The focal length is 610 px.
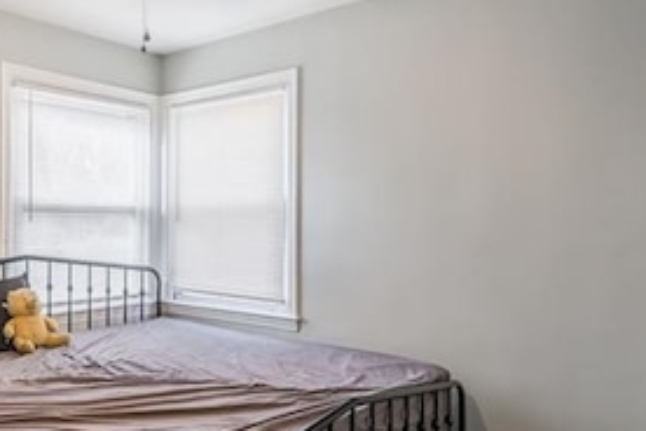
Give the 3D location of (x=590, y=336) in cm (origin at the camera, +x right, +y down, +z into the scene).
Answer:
(109, 51, 281)

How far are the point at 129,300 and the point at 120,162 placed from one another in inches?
36.9

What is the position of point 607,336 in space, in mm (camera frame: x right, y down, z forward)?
(1145, 500, 2775)

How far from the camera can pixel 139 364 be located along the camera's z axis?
2674 mm

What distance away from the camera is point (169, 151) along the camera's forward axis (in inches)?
166

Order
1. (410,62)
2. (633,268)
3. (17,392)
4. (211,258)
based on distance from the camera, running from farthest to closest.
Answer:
1. (211,258)
2. (410,62)
3. (633,268)
4. (17,392)

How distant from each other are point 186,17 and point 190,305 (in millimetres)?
1869

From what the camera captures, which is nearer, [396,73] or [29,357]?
[29,357]

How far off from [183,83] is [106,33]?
0.63 meters

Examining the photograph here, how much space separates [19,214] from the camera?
3.37 meters

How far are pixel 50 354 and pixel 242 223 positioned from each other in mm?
1462

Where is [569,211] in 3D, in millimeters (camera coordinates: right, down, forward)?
(1034, -17, 2865)

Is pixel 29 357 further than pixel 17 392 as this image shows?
Yes

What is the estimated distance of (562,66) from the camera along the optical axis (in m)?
2.88

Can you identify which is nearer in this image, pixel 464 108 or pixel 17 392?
pixel 17 392

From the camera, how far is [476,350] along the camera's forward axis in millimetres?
3060

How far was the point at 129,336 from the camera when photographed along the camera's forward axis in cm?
330

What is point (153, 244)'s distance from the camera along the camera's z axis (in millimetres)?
4215

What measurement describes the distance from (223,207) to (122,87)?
42.0 inches

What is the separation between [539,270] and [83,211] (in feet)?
8.62

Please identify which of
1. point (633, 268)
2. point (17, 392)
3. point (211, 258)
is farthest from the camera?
point (211, 258)

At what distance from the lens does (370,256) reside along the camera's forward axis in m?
3.37

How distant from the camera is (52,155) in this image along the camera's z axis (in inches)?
140
